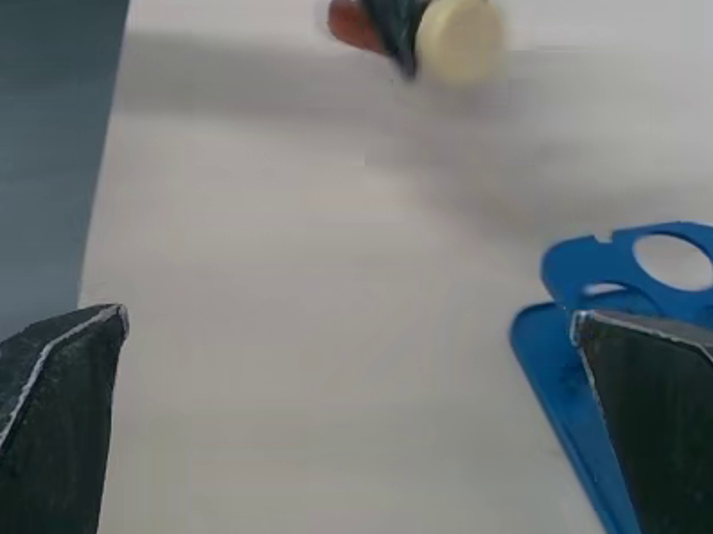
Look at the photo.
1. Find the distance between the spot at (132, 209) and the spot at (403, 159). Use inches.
5.1 inches
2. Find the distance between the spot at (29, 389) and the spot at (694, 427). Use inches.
2.7 inches
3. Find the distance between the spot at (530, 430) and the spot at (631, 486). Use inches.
6.6 inches
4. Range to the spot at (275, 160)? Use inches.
13.2 inches
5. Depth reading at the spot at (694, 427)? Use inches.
3.1 inches
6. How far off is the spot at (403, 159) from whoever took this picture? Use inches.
13.4 inches
